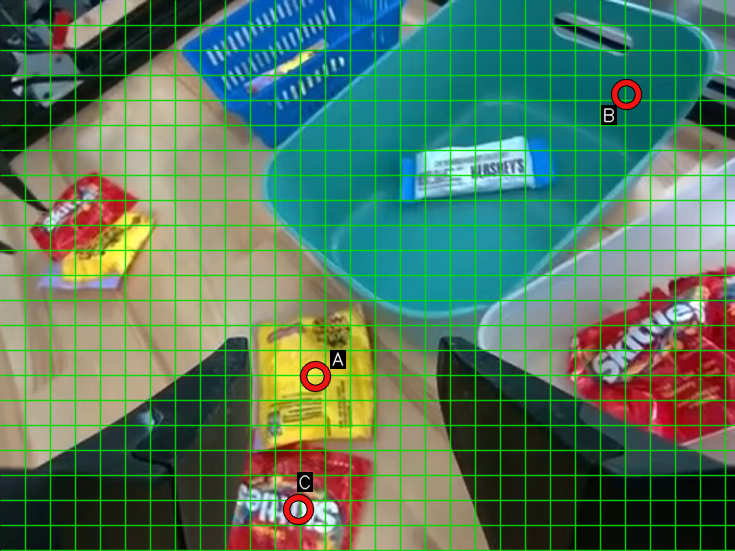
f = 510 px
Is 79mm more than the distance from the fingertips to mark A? nope
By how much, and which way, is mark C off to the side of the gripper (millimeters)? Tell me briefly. 16mm left, more or less.
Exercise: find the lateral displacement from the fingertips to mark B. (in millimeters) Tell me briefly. About 166mm right.
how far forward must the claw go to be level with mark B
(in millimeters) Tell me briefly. Close to 204mm.
